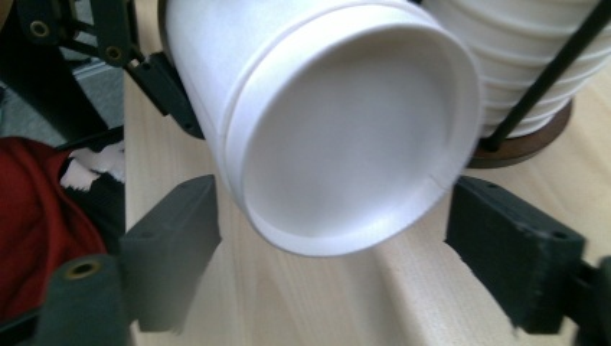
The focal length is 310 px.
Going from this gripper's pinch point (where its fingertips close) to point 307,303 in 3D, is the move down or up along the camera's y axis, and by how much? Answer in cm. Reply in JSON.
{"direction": "down", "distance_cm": 5.8}

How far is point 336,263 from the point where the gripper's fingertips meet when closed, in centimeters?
6.3

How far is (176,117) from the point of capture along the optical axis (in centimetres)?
12.5

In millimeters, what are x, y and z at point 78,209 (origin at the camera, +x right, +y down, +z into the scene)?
(-190, 31, 261)

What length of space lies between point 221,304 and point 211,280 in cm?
1.4

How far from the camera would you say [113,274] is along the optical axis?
0.183 ft

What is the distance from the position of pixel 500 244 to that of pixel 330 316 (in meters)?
0.10

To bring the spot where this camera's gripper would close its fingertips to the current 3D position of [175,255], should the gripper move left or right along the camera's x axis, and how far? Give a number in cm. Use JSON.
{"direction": "left", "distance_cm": 3.5}

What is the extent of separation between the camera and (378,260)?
6.26 inches

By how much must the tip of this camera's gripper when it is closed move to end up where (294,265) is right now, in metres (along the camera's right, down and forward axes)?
(-0.014, 0.042, 0.050)

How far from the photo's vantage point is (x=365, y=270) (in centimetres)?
15.8

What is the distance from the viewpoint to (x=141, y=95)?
23.2 centimetres

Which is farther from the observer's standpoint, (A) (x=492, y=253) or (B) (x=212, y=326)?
(B) (x=212, y=326)

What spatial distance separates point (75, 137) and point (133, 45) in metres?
0.39

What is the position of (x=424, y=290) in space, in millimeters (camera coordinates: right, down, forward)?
(58, 57, 151)

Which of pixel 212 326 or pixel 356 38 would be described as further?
pixel 212 326

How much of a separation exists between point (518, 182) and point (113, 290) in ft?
0.62

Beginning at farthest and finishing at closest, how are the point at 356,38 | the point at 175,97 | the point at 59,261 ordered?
1. the point at 59,261
2. the point at 175,97
3. the point at 356,38

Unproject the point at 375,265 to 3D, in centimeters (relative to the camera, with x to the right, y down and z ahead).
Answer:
(3.6, 4.7, 15.8)

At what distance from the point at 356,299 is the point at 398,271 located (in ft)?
0.08

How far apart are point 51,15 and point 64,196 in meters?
0.21

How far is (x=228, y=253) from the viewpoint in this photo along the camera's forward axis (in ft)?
0.56

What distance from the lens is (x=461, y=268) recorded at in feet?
0.50

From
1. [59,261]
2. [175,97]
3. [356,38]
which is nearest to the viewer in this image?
[356,38]

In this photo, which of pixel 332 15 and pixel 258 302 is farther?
pixel 258 302

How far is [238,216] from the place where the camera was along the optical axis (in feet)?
0.58

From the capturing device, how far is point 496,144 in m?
0.16
